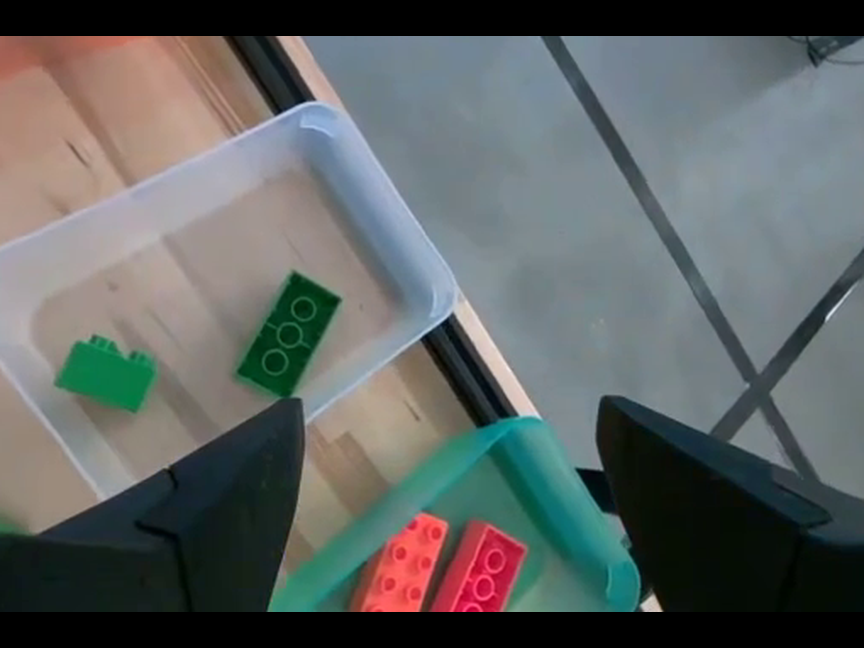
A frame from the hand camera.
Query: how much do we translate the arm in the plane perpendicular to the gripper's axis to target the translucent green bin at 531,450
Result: right: 6.2 centimeters and down: 12.2 centimeters
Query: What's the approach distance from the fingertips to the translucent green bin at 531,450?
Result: 17.3 centimeters
